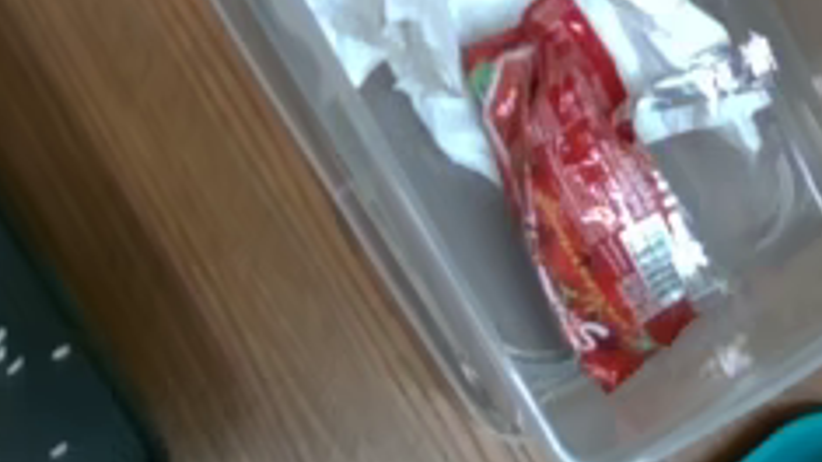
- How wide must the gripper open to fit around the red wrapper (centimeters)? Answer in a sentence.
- That'd be about 5.1 cm.
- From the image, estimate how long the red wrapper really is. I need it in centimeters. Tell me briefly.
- 12.6 cm.
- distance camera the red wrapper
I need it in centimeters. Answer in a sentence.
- The red wrapper sits about 41.1 cm away.
